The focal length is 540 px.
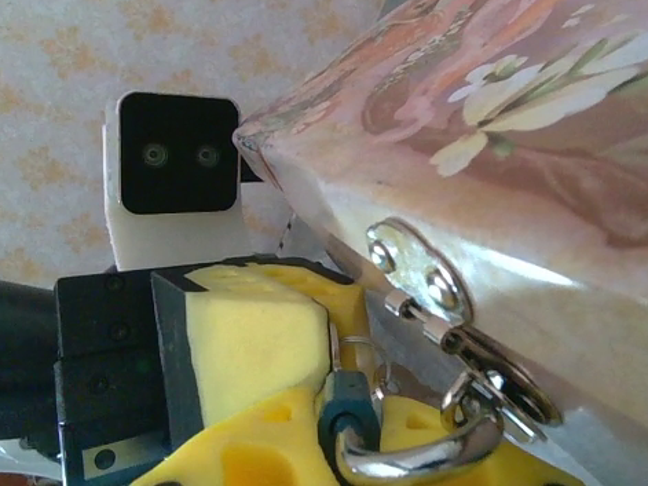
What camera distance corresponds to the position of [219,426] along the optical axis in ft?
0.254

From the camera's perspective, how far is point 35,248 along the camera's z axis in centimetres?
69.8

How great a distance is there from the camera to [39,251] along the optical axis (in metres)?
0.701

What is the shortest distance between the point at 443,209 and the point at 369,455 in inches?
1.27

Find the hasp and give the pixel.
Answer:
(421, 273)

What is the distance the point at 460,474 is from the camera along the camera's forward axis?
0.066 meters

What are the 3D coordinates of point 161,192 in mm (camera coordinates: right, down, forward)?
(-54, -17, 184)

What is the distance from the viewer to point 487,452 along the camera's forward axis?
2.64 inches

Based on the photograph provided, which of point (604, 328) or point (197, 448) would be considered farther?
point (197, 448)

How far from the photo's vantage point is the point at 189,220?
193mm

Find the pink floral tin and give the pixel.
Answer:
(573, 101)

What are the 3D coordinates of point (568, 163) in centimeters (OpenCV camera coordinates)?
(2.8, -0.9, 6.0)

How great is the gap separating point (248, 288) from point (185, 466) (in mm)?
74

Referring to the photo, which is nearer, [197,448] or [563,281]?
[563,281]

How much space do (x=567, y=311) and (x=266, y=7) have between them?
2.097 ft

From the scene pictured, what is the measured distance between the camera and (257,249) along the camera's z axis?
2.523ft

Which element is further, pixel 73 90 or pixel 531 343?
pixel 73 90

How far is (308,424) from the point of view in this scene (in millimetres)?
78

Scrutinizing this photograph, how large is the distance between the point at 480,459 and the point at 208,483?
3.3 centimetres
